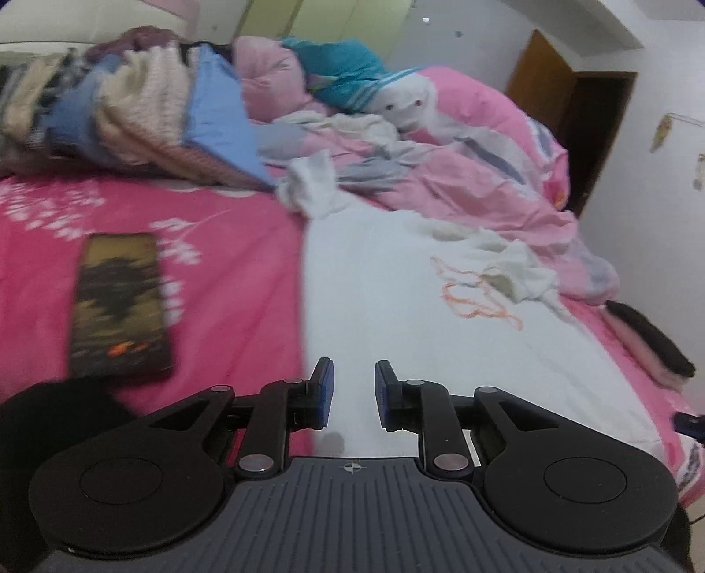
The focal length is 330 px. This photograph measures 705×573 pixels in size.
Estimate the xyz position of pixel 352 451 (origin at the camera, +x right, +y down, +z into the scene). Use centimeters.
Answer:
(-0.1, 9.4, 17.6)

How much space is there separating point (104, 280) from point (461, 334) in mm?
340

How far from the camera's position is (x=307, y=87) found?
2.915 feet

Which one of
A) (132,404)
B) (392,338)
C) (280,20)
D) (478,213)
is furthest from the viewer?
(280,20)

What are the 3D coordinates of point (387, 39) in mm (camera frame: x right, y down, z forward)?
(226, -1664, 1738)

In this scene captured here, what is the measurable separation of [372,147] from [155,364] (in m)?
0.761

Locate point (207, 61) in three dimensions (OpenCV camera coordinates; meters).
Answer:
(-0.254, -0.395, 0.432)

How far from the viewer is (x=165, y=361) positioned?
175 mm

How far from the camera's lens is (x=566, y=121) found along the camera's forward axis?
7.007ft

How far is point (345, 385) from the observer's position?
21.6cm

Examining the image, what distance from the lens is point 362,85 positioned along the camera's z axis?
855mm

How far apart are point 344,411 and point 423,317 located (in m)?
0.167

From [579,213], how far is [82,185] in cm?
253.2

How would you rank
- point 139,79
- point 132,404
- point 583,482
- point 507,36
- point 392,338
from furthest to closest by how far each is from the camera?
point 507,36
point 139,79
point 392,338
point 132,404
point 583,482

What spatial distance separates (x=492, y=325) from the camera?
1.280 ft

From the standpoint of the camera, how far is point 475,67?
81.24 inches

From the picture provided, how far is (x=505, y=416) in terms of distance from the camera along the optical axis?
2.97 inches

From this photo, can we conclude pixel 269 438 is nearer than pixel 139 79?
Yes

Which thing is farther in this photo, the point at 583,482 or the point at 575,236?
the point at 575,236

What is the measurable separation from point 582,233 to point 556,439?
2.369 m

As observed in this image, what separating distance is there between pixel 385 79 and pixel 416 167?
34.7cm

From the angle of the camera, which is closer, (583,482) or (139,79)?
(583,482)

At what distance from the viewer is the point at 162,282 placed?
22.6cm
